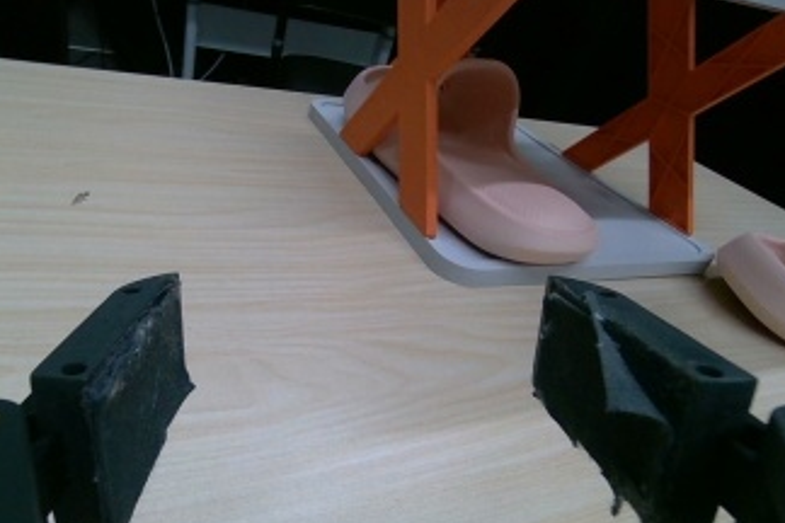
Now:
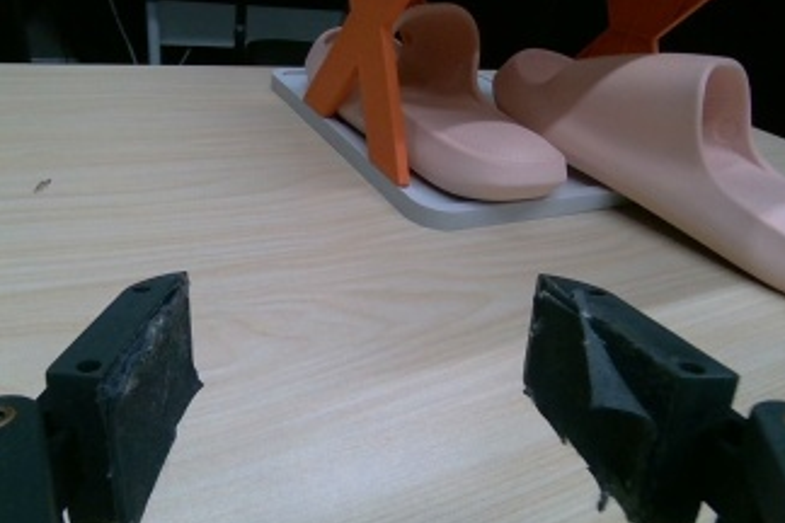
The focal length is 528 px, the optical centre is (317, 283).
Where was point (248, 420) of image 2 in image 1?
[263, 466]
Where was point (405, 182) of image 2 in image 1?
[433, 234]
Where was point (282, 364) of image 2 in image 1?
[300, 411]
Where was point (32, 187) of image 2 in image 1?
[71, 199]
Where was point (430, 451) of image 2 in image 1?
[437, 518]
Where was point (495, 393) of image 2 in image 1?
[504, 464]
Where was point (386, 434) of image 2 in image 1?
[395, 496]
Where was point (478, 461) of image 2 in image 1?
out of view
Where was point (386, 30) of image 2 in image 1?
[431, 82]
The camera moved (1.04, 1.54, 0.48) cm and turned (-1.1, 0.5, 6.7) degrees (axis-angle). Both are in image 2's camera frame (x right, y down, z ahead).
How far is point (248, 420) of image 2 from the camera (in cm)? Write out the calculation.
In image 1: (263, 466)
Lens distortion: small
Corrected for the turn = (263, 466) rotated by (1.1, -0.5, -6.7) degrees = (280, 460)
Disparity in y = 460 - 420 = 40 px
Pixels from centre = 460 - 283 = 177 px
Depth = (focal length · move down - pixels from centre · move ahead) / disparity = (528 · 1.54 - 177 · 0.48) / 40 = (813.12 - 84.96) / 40 = 728.16 / 40 = 18.2 cm
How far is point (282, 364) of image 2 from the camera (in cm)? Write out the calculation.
In image 1: (300, 411)
Lens distortion: small
Corrected for the turn = (300, 411) rotated by (1.1, -0.5, -6.7) degrees = (310, 402)
Disparity in y = 402 - 364 = 38 px
Pixels from centre = 402 - 283 = 119 px
Depth = (focal length · move down - pixels from centre · move ahead) / disparity = (528 · 1.54 - 119 · 0.48) / 38 = (813.12 - 57.12) / 38 = 756 / 38 = 19.9 cm
